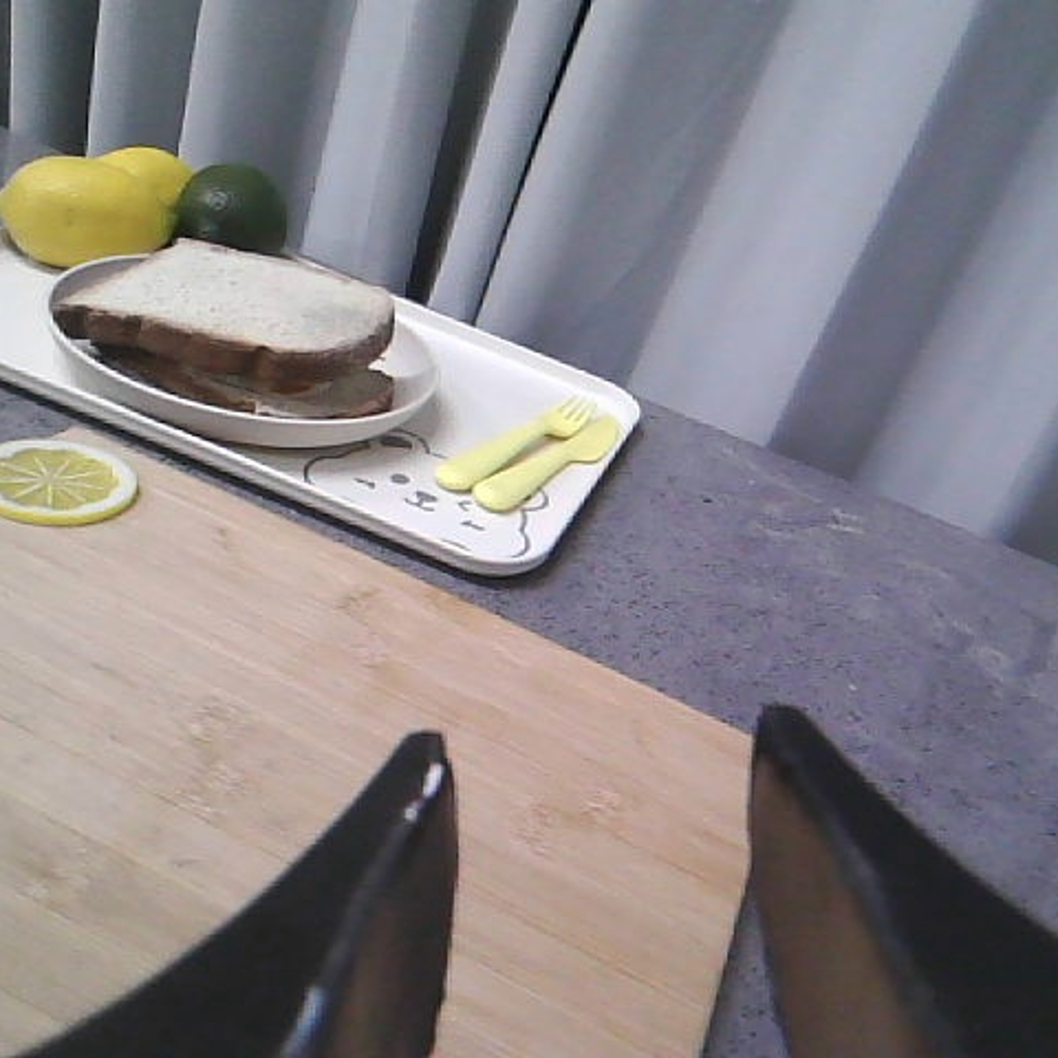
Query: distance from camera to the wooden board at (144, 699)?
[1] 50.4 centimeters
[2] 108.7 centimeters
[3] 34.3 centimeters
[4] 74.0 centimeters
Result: [3]
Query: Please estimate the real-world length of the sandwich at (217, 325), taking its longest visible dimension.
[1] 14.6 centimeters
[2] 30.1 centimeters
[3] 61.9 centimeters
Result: [1]
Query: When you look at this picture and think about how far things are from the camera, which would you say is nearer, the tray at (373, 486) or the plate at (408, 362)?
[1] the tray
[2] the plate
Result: [1]
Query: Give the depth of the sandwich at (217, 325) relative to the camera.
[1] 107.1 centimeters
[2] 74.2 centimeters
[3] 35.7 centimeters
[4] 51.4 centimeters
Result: [4]
